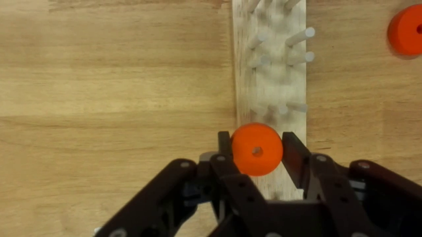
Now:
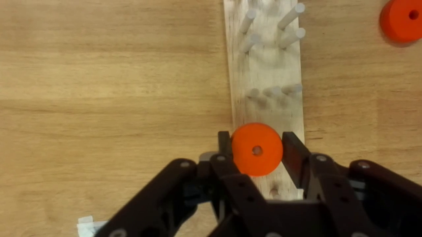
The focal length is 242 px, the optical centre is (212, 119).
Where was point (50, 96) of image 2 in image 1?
[63, 112]
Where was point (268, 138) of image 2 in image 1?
moved
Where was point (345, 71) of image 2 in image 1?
[353, 83]
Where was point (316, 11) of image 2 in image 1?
[325, 25]
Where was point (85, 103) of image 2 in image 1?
[98, 118]
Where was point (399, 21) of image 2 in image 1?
[407, 35]
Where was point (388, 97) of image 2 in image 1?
[393, 108]
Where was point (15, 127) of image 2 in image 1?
[28, 142]
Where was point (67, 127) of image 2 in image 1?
[80, 141]
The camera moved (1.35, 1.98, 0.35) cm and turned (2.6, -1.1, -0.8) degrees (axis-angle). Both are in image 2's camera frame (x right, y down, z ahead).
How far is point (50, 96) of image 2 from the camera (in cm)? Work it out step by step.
In image 1: (63, 112)
Lens distortion: small
With the camera's turn undone = (63, 112) rotated by (-2.6, 1.1, 0.8) degrees = (69, 121)
Shift in y = 121 - 96 = 25 px
Pixels from centre = 121 - 119 = 2 px
Depth = (focal length * move down - pixels from centre * move ahead) / shift = (242 * 1.98 - 2 * 0.35) / 25 = (479.16 - 0.7) / 25 = 478.46 / 25 = 19.1 cm
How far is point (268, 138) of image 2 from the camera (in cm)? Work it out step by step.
In image 1: it moved, so can't triangulate
Depth ≈ 15.7 cm
